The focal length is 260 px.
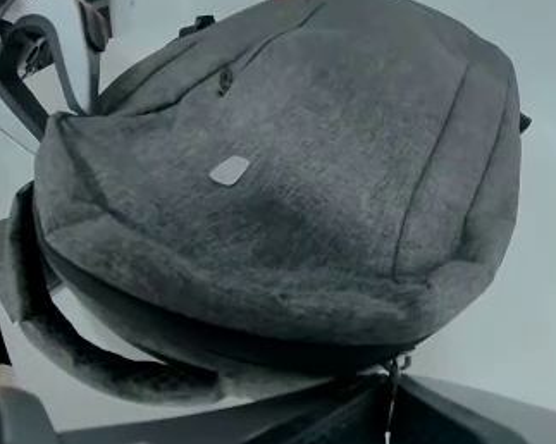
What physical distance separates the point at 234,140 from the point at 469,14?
42.8 centimetres

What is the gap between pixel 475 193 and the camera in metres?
0.125

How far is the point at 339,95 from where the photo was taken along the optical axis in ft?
0.560

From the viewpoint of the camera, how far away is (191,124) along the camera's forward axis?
0.188 metres

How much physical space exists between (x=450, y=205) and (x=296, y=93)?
132 mm

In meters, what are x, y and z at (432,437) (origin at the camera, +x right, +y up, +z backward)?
(0.042, -0.070, -0.056)

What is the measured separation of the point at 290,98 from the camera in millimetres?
183

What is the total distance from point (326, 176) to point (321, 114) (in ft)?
0.175

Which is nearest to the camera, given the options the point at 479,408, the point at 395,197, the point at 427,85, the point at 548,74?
the point at 479,408

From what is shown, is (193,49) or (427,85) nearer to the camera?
(427,85)

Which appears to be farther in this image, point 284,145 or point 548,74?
point 548,74

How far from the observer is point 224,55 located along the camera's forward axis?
9.13 inches

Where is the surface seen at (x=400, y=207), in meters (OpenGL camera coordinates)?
(0.063, 0.009, -0.127)

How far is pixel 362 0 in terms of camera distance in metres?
0.202

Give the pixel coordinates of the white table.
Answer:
[553,264]

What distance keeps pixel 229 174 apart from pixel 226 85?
0.095 m

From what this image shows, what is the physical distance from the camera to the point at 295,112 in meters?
0.176

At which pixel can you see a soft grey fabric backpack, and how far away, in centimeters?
(290, 169), 15.0 centimeters

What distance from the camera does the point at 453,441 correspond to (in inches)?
1.81
